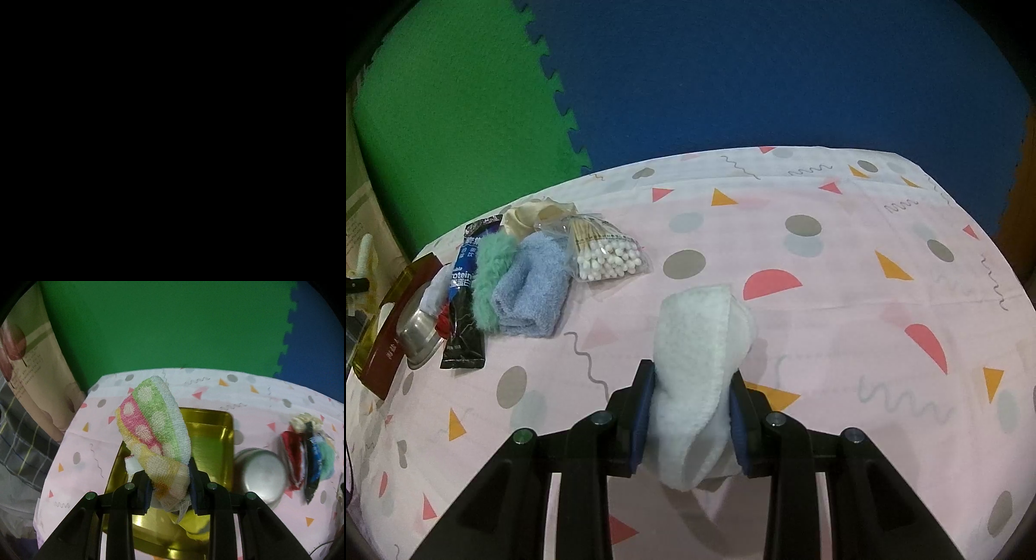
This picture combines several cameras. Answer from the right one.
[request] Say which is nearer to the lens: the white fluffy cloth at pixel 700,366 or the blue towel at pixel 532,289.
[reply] The white fluffy cloth.
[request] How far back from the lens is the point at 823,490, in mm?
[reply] 83 millimeters.
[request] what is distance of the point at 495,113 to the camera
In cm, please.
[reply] 29 centimeters.
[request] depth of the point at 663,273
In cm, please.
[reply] 19 centimeters.
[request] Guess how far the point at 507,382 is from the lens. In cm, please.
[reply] 15 centimeters.
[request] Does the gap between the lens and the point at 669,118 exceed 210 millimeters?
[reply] Yes.
